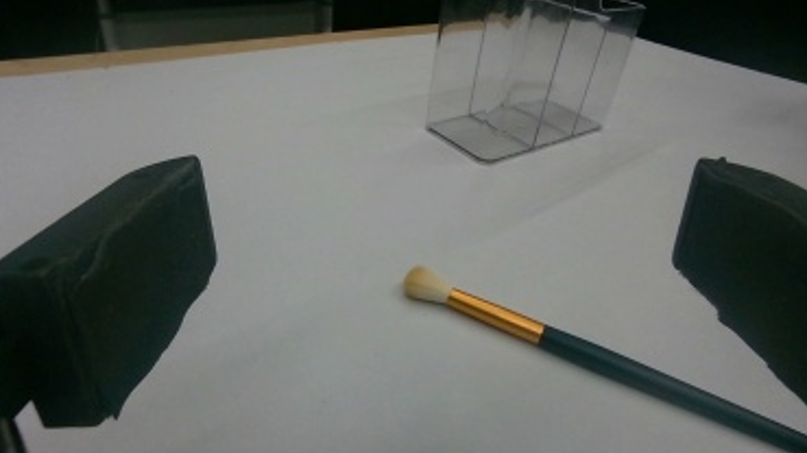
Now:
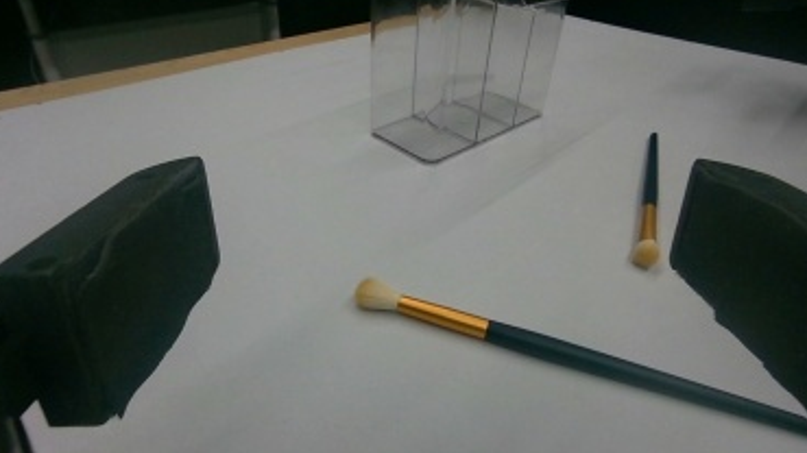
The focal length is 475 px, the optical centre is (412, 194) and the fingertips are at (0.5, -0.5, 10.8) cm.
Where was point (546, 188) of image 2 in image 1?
[604, 201]
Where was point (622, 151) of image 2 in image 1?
[682, 171]
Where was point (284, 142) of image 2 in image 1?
[337, 128]
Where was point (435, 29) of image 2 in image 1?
[503, 31]
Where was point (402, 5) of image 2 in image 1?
[472, 4]
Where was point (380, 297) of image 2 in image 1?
[430, 287]
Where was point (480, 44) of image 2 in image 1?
[549, 49]
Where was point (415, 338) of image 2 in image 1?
[463, 335]
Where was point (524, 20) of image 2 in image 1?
[598, 25]
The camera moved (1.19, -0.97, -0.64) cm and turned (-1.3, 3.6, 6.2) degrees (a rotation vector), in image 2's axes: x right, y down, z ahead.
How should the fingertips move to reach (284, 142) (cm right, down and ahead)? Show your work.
Same point in image 1: (337, 128)
Lens distortion: small
Corrected for the turn = (337, 128) rotated by (1.3, -3.6, -6.2) degrees = (298, 126)
Disparity in y = 126 - 142 = -16 px
Pixels from centre = 126 - 194 = -68 px
Depth = (focal length * move down - pixels from centre * move ahead) / disparity = (475 * (-0.97) - (-68) * (-0.64)) / (-16) = (-460.75 - 43.52) / (-16) = -504.27 / (-16) = 31.5 cm
Right of the camera = (x - centre x) * depth / focal length = (284 - 412) * 31.5 / 475 = -8.5 cm
Down from the camera = (y - centre y) * depth / focal length = (142 - 194) * 31.5 / 475 = -3.4 cm
From the fingertips = (right, down, depth) - fingertips = (-8.5, -3.4, 31.5) - (0.5, -0.5, 10.8) = (-9.0, -2.9, 20.7) cm
Would closing now pinch that exact spot? no
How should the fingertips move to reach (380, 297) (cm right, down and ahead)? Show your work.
Same point in image 1: (430, 287)
Lens distortion: small
Corrected for the turn = (430, 287) rotated by (1.3, -3.6, -6.2) degrees = (409, 275)
Disparity in x = 409 - 380 = 29 px
Pixels from centre = 409 - 412 = -3 px
Depth = (focal length * move right - pixels from centre * move ahead) / disparity = (475 * 1.19 - (-3) * (-0.64)) / 29 = (565.25 - 1.92) / 29 = 563.33 / 29 = 19.4 cm
Right of the camera = (x - centre x) * depth / focal length = (380 - 412) * 19.4 / 475 = -1.3 cm
Down from the camera = (y - centre y) * depth / focal length = (297 - 194) * 19.4 / 475 = 4.2 cm
From the fingertips = (right, down, depth) - fingertips = (-1.3, 4.2, 19.4) - (0.5, -0.5, 10.8) = (-1.8, 4.7, 8.6) cm
Would closing now pinch that exact spot? no
